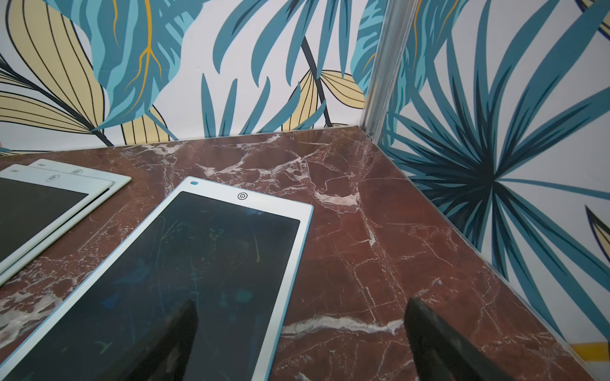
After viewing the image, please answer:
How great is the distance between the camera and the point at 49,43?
30.1cm

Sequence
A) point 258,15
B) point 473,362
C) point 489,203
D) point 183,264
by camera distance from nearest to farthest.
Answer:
1. point 473,362
2. point 183,264
3. point 489,203
4. point 258,15

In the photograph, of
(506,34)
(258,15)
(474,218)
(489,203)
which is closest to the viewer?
(506,34)

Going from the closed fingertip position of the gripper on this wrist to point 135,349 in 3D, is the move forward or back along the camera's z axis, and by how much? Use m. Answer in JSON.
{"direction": "back", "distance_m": 0.029}

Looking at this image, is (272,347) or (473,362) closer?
(473,362)

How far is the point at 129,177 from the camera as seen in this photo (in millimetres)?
307

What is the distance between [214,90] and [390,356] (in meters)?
0.433

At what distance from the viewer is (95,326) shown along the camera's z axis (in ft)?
0.574

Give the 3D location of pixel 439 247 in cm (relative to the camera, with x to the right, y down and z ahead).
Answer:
(16.7, 6.7, 25.5)

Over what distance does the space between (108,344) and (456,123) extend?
18.22 inches

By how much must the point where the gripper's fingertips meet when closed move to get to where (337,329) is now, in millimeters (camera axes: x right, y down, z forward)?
(32, 65, 92)

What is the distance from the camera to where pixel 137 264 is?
21.6cm

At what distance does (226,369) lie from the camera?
0.530 ft

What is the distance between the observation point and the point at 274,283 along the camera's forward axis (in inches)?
8.28

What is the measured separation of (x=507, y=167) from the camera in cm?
26.5

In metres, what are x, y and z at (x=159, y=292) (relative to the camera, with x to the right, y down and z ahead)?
(-0.130, 0.091, 0.198)

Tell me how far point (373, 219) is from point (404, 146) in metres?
0.222

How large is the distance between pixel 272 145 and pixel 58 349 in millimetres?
328

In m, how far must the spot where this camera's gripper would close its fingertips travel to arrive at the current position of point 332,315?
0.119

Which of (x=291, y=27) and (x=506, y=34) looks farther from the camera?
(x=291, y=27)

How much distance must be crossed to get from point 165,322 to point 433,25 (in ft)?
1.521

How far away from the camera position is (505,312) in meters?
0.206

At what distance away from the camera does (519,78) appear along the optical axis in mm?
242

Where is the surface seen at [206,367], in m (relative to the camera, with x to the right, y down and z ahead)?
(-0.071, 0.127, 0.162)

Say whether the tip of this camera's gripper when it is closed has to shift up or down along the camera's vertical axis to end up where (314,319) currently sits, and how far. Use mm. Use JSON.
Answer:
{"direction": "down", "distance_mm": 60}

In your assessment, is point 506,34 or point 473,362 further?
point 506,34

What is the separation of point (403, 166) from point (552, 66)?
0.800ft
